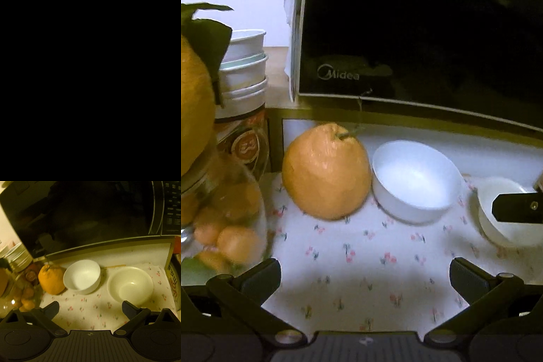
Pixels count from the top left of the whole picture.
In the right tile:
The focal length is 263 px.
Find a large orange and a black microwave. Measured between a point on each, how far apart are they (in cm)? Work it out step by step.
Large orange: pixel (326, 171), depth ≈ 23.5 cm
Black microwave: pixel (437, 37), depth ≈ 19.9 cm
Gap across the image ≈ 15.8 cm
Depth gap = 23.5 − 19.9 = 3.6 cm
Total distance = √(gap across the image² + depth gap²) = √(15.8² + 3.6²) = 16.2 cm
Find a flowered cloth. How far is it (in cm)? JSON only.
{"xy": [367, 259], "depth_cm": 25.9}
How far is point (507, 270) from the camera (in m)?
0.278
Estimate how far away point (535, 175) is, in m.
0.430
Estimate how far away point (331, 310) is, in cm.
21.7
